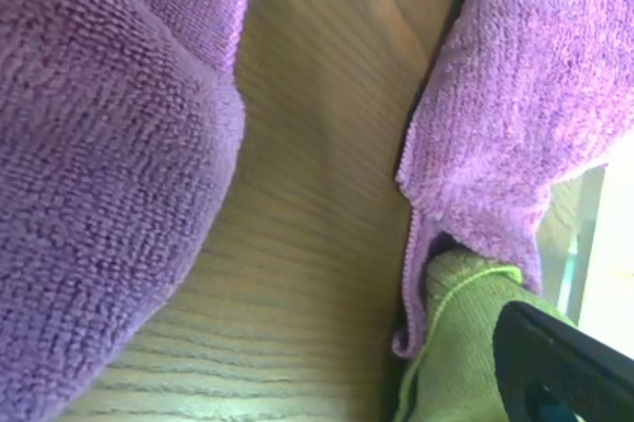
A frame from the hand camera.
1. Relative to the gripper, how far over to the left or right is the green cloth @ 449,400 (inches)? No need to be exact. Spell it out.
Right by three inches.
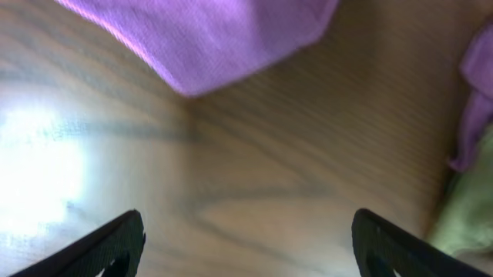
2. Relative to the gripper, how far over to the left or right is the green cloth @ 461,234 (inches)? No need to be exact. Spell it out.
Right by seven inches.
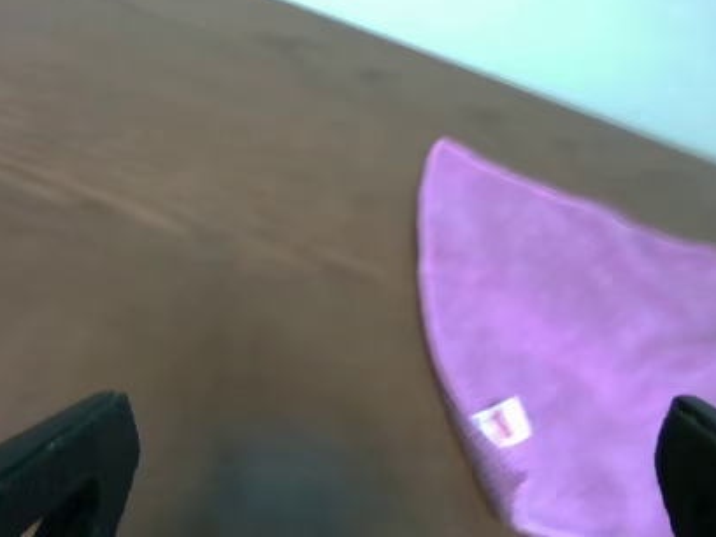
3. Relative to the gripper, how far over to the left or right is the white tag @ 502,422 (inches)? No need to be exact. Spell it out.
Right by two inches.
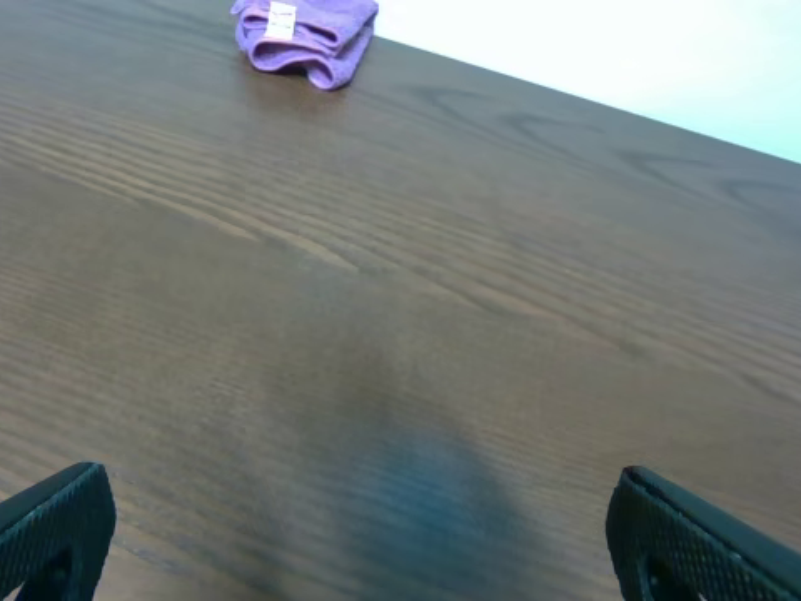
4. Relative to the gripper, how far over to the left or right is the cloth @ 324,49 (inches)? No need to be exact. Spell it out.
Left by one inch.
